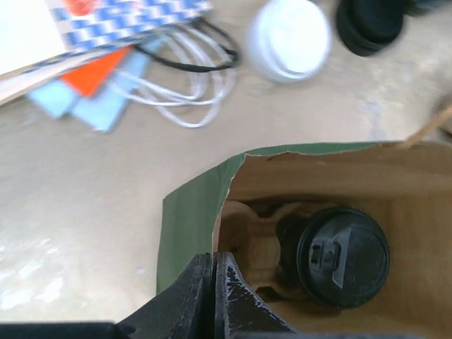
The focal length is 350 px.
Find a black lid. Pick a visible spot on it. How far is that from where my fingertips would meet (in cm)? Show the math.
Where the fingertips would meet: pixel (214, 259), depth ≈ 14.8 cm
Black lid: pixel (341, 262), depth ≈ 29.7 cm
Forward = object depth − fingertip depth = 29.7 − 14.8 = 14.9 cm
Right of the fingertips ≈ 10.0 cm
Down from the fingertips ≈ 2.8 cm
Distance = √(forward² + right² + down²) = √(14.9² + 10.0² + 2.8²) = 18.2 cm
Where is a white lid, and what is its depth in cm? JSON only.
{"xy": [298, 29], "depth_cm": 38.1}
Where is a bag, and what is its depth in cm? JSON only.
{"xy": [450, 286], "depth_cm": 28.4}
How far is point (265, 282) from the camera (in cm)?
34.1
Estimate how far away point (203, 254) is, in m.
0.137
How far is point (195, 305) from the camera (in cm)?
8.8
